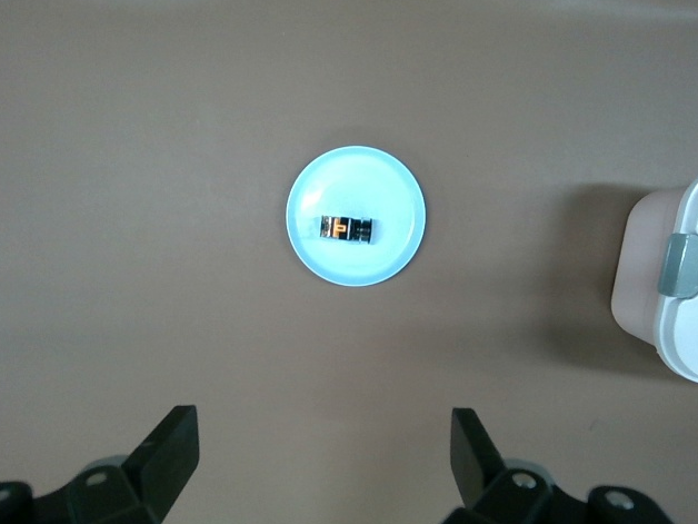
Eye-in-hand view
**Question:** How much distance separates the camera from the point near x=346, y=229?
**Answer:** 0.561 meters

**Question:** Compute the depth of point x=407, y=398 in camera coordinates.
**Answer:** 0.616 meters

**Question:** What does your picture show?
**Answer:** It shows a battery on a light blue dish on a plain surface, with part of a clip-lid container on the right and black gripper fingers at the bottom.

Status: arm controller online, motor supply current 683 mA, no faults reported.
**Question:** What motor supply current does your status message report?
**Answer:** The reported motor supply current is 683 mA.

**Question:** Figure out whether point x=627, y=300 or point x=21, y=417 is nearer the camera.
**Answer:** point x=627, y=300

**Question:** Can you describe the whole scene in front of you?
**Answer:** I see a plain grey-beige surface with a round light blue dish holding a small black and copper-coloured battery. At the right edge, a pale container with a white lid and a grey-blue clip is partly in view and casts a shadow. Two black gripper fingers reach in from the bottom of the picture.

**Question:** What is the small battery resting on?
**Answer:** It is resting on a round light blue plate.

